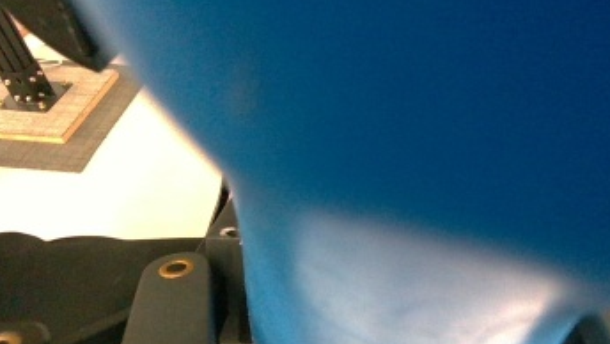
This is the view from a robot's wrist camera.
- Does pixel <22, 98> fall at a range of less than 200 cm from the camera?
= Yes
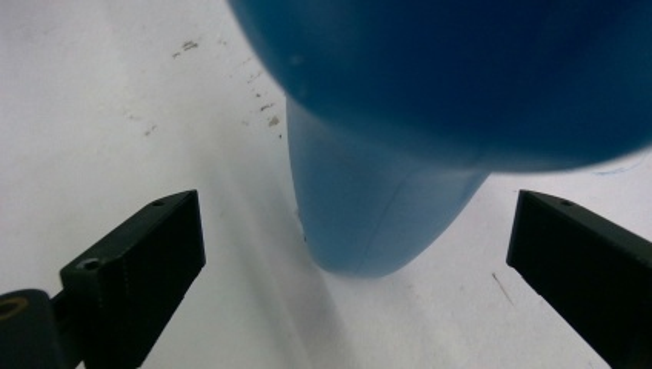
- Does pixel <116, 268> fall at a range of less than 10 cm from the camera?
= Yes
